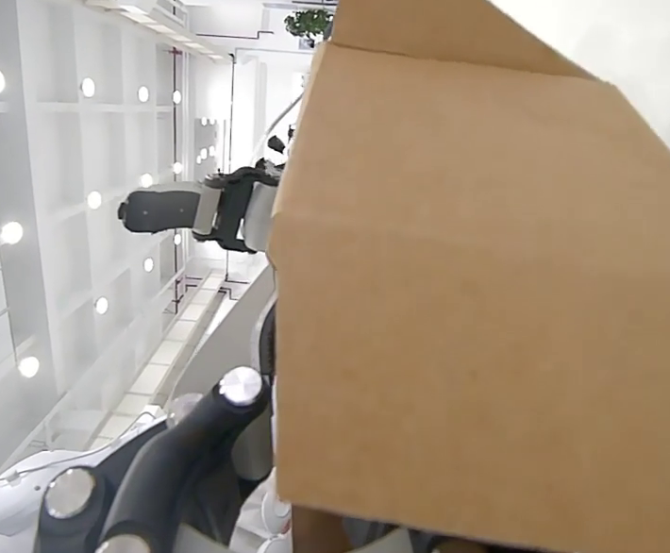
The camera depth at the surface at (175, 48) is 6.3 metres.
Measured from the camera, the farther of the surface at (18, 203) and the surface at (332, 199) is the surface at (18, 203).
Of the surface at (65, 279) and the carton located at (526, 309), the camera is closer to the carton located at (526, 309).
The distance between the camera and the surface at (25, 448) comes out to 4.3 metres.
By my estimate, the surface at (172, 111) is 6.4 metres from the camera.
